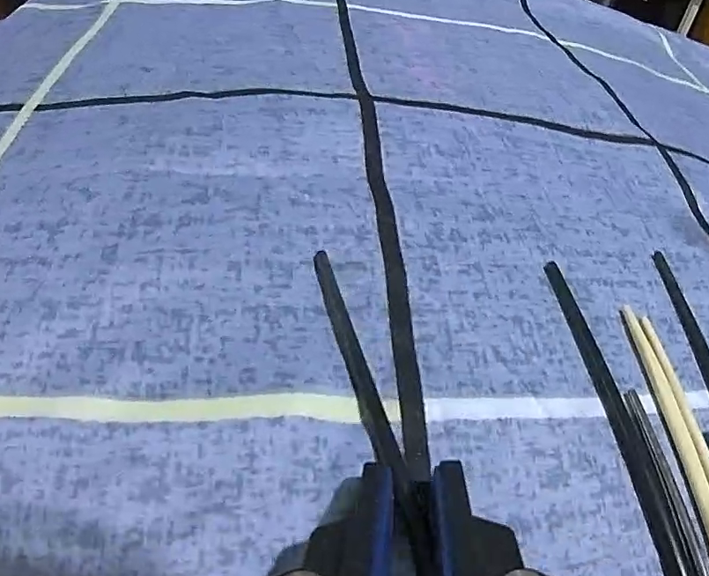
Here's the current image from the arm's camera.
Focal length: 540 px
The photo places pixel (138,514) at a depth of 4.4in.
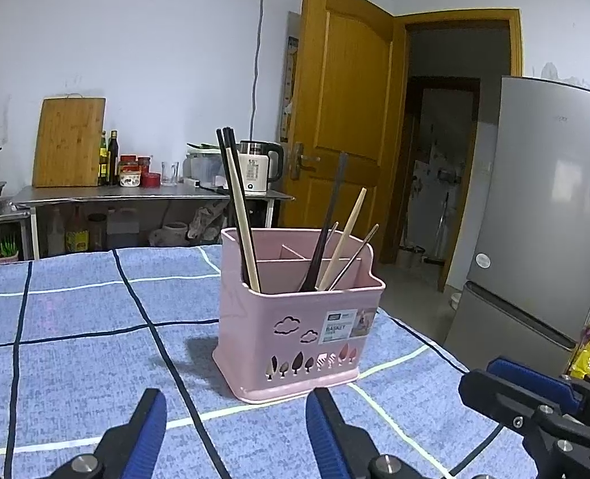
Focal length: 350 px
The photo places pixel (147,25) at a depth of 55.9in.
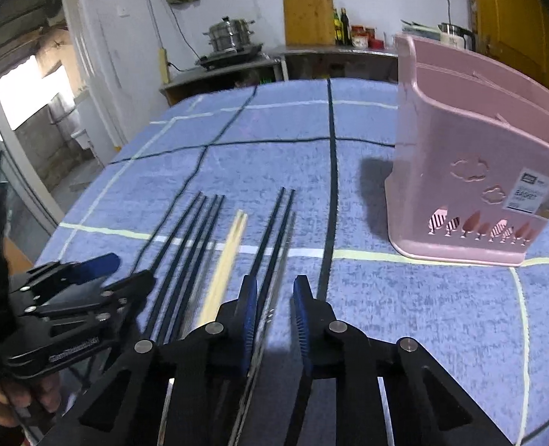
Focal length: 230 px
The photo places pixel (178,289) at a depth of 6.4in.
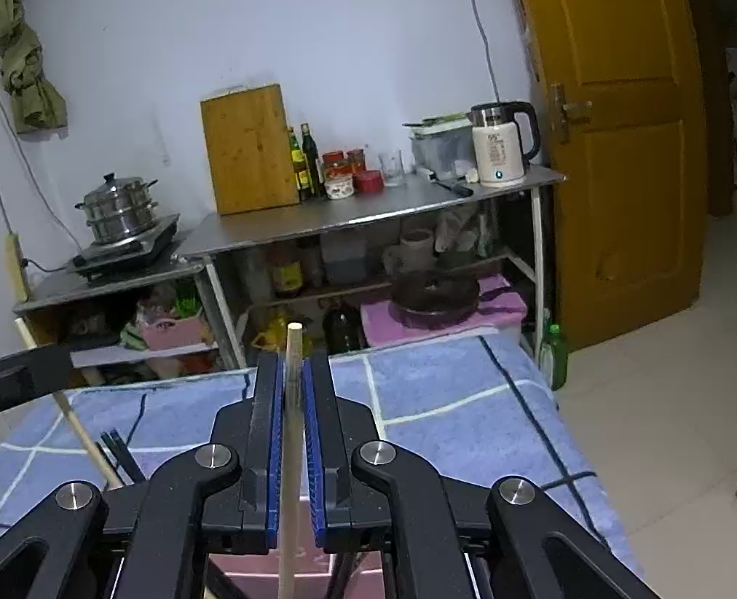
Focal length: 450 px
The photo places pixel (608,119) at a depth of 49.8in.
